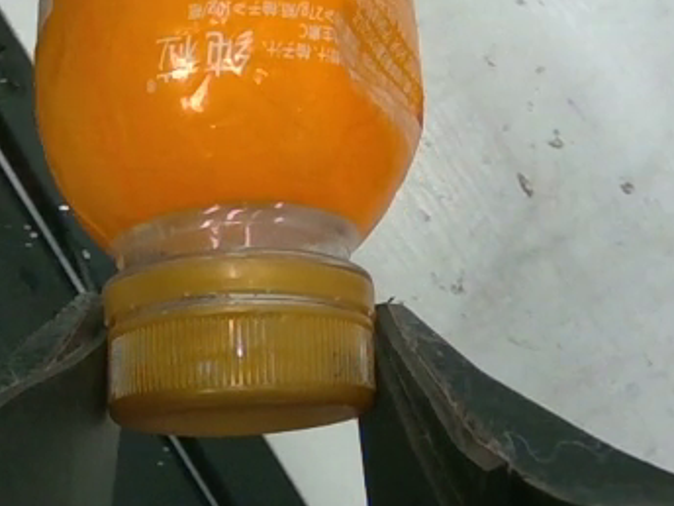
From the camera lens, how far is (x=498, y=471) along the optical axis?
0.074 metres

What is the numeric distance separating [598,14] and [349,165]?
1.000ft

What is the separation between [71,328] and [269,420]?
0.031 metres

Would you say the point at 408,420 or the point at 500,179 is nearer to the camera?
the point at 408,420

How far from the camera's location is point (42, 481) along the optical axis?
8.8 centimetres

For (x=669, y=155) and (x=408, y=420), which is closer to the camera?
(x=408, y=420)

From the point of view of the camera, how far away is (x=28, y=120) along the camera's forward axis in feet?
1.220

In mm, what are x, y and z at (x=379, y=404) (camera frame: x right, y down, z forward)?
(6, 21, 121)

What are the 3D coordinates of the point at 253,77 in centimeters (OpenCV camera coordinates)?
(-1.1, -2.3, 10.8)

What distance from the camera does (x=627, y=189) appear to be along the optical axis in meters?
0.385

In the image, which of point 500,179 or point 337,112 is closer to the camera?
point 337,112

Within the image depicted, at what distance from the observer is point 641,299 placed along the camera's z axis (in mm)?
386

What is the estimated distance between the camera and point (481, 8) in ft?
1.254

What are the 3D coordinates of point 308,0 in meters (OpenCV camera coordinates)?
(-0.004, -0.033, 0.112)

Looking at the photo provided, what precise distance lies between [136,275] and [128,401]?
0.055 feet

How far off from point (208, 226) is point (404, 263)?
271mm

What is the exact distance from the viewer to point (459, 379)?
10.5 cm

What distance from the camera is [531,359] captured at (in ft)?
1.256

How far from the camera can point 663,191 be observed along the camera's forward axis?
0.386 metres

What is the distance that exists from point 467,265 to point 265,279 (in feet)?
0.914

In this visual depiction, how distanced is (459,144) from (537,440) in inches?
12.00
